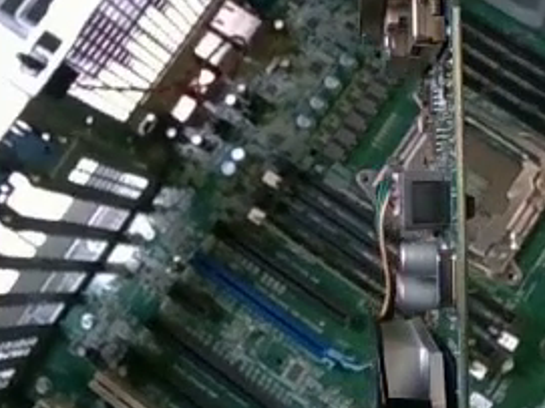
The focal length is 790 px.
Seen from the camera, the surface at (157,336) lies at a depth of 44.7 centimeters.
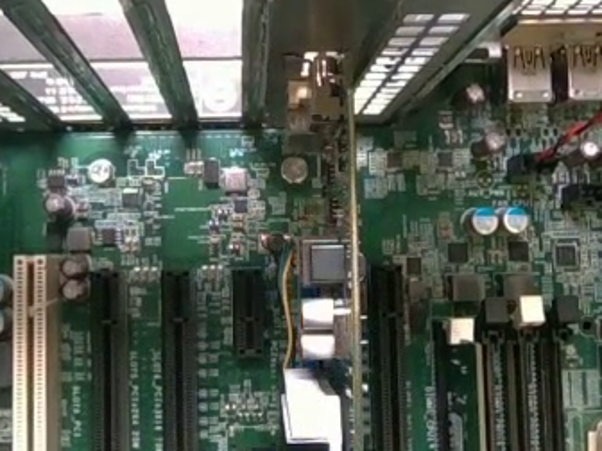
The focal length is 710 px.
Seen from the camera, the surface at (464,414) lies at a depth of 21.5 centimeters.
